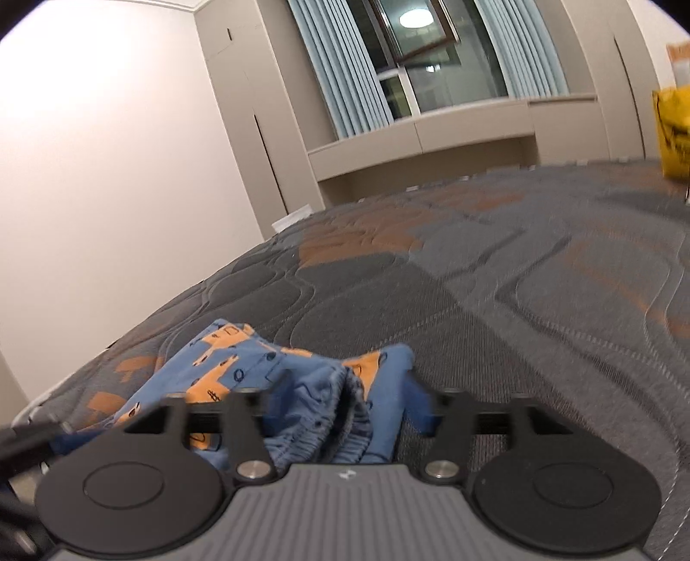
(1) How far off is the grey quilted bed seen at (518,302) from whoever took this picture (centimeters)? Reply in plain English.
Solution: The grey quilted bed seen at (518,302) is at a depth of 28.1 centimeters.
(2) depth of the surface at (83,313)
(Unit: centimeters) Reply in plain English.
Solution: Seen from the camera, the surface at (83,313) lies at a depth of 107.7 centimeters.
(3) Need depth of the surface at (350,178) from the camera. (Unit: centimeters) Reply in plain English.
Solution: Looking through the camera, the surface at (350,178) is about 221.5 centimeters away.
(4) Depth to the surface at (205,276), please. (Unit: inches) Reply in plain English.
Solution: The z-distance from the camera to the surface at (205,276) is 69.7 inches.
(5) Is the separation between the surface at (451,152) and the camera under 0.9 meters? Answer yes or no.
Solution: no
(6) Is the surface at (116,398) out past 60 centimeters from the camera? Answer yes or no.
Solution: no
